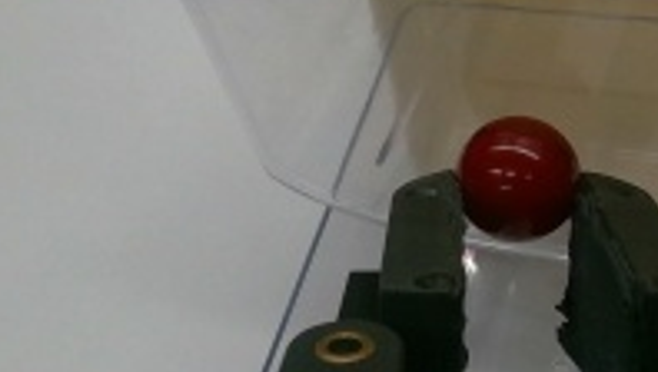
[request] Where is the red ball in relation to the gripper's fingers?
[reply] Between the two fingertips
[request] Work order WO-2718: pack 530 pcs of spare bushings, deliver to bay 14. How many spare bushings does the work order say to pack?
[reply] The work order says to pack 530 pcs.
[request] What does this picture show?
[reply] A dark gripper holds a shiny red ball between its two fingers, with a clear plastic container on a white surface behind it.
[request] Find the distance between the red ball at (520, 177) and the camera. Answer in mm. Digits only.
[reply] 99
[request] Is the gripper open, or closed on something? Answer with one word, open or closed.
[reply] Closed
